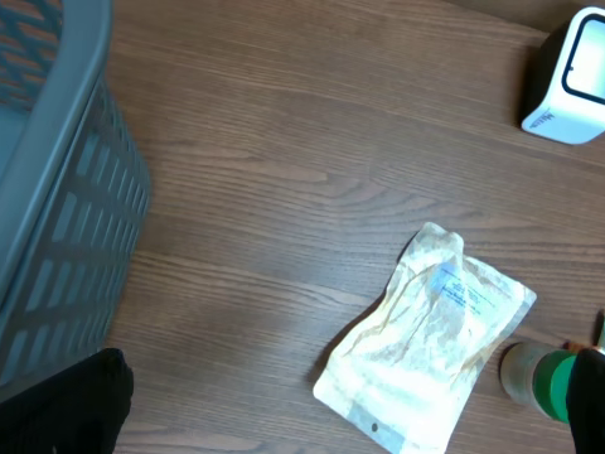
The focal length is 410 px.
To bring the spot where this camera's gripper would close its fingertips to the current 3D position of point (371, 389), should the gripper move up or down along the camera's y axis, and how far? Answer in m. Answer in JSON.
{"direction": "down", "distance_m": 0.127}

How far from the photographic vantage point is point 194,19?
1.540 feet

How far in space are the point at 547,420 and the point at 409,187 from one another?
30.3 cm

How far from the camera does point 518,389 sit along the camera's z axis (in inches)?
15.70

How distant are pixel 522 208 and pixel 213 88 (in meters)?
0.382

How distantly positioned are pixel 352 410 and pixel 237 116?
32.9 cm

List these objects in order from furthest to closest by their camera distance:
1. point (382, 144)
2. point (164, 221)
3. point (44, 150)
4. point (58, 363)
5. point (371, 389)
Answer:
point (382, 144), point (164, 221), point (371, 389), point (58, 363), point (44, 150)

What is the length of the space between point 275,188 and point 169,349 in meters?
0.197

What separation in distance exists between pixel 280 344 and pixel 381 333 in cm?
10.5

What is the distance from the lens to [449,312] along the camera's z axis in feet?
1.347

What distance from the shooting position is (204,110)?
17.92 inches

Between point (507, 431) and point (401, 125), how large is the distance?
1.189 ft

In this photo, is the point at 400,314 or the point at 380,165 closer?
the point at 400,314

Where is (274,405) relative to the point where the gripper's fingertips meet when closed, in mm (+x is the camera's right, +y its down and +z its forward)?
(-34, 147, 322)

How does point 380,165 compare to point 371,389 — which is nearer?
point 371,389

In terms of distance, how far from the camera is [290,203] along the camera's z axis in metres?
0.447

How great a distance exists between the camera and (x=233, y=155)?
45.0 centimetres

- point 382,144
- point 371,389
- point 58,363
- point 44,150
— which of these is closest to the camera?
point 44,150

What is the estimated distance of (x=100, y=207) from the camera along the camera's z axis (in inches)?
11.13

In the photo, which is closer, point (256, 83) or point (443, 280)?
point (443, 280)

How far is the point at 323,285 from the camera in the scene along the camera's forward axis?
438mm

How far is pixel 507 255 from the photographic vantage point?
1.505 feet

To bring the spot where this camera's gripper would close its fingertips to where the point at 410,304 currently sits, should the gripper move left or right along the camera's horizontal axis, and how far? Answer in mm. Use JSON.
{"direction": "right", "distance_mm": 108}

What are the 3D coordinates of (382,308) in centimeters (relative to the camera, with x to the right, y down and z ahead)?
(8.4, 8.5, 42.4)

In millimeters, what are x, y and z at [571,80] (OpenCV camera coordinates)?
(291, -159, 420)

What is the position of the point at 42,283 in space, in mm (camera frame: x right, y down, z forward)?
(-137, 30, 225)

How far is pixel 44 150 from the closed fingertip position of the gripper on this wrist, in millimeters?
143
